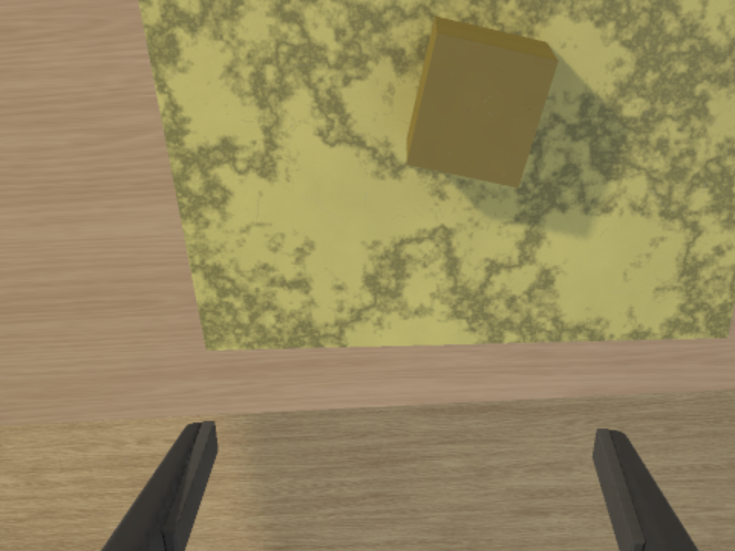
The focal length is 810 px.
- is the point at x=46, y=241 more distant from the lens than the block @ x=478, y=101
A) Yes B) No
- A
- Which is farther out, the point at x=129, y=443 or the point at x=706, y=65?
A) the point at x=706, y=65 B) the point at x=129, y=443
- B
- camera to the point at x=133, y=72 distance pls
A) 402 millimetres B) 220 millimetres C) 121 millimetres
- A
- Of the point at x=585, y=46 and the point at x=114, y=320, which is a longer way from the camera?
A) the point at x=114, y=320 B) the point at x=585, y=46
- A
